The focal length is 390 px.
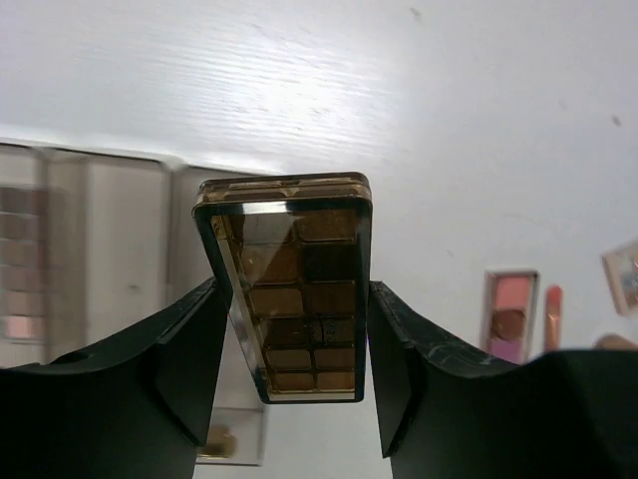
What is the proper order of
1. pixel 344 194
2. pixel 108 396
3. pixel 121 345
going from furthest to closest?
pixel 344 194
pixel 121 345
pixel 108 396

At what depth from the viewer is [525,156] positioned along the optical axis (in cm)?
34.2

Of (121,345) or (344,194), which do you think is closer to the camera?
(121,345)

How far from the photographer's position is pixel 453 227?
0.349m

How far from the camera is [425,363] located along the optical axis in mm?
72

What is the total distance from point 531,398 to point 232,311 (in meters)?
0.114

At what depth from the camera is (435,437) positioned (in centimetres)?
6.7

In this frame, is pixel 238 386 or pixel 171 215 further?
pixel 238 386

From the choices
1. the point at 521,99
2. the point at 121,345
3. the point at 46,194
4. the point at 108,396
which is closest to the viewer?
the point at 108,396

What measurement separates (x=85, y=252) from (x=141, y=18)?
18.6 centimetres

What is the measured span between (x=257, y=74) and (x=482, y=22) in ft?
0.611

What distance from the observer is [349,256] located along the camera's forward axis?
125mm

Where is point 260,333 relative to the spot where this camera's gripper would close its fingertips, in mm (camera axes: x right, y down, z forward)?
(-14, 18, 3)

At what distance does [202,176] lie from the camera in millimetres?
316

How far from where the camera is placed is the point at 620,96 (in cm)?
33.9

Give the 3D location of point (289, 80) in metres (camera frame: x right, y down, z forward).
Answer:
(-0.017, -0.128, 0.306)

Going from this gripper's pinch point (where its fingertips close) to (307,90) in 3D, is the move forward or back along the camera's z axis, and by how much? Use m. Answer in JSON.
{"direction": "forward", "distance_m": 0.160}

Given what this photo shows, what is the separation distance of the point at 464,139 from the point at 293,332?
258 millimetres

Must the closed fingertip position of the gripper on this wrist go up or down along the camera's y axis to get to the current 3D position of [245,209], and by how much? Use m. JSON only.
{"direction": "up", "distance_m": 0.026}

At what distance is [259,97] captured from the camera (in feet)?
1.006

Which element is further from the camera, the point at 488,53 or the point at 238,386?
the point at 238,386

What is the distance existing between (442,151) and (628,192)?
0.620ft

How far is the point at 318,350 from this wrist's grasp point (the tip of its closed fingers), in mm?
30

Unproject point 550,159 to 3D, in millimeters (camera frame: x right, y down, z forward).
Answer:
(213, -75, 345)

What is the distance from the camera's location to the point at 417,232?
0.347 metres

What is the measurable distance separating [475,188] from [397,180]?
72 millimetres

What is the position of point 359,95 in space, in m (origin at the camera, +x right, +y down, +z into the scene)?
(0.039, -0.119, 0.315)
